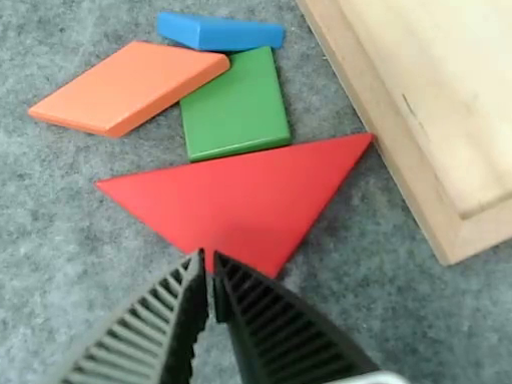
- Would the green square make it through a 2 in-wide passage?
= Yes
